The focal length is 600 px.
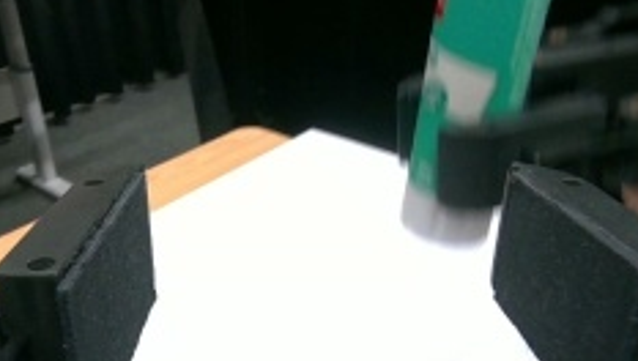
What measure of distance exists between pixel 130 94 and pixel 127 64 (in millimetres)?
130

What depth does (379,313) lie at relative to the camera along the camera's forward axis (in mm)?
396

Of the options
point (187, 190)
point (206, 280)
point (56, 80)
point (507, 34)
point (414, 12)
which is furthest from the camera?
point (56, 80)

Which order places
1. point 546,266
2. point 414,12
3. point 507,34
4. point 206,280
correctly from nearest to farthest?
point 546,266 → point 507,34 → point 206,280 → point 414,12

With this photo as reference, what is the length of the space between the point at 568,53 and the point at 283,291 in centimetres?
27.4

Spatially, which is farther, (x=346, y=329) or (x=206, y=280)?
(x=206, y=280)

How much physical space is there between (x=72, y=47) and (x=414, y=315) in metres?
2.222

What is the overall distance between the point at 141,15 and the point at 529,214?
8.585 feet

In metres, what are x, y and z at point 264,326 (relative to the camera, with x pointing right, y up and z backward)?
(-0.036, -0.096, -0.383)

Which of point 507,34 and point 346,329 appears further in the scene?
point 346,329

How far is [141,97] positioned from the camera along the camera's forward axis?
8.374ft

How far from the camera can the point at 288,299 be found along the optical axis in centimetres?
40.8

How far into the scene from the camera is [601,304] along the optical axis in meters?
0.081

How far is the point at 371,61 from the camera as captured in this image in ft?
3.960

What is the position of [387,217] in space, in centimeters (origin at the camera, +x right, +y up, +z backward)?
(5.7, -3.2, -50.7)

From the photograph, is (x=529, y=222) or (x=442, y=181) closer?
(x=529, y=222)

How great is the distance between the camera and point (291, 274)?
0.434 meters

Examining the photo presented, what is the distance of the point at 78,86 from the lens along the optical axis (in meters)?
2.341

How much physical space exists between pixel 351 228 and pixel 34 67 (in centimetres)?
205.0

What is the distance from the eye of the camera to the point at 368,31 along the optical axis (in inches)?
46.84

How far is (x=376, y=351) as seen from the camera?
1.194ft

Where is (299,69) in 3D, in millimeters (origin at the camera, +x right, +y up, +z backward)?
(-46, 249, -1378)

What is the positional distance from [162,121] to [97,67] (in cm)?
37.6
